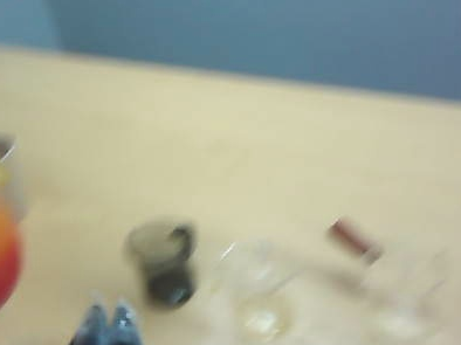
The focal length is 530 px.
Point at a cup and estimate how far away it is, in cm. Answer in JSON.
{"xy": [160, 246], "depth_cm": 50.8}
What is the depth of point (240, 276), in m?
0.51
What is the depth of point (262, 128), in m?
0.74
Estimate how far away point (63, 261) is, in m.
0.57
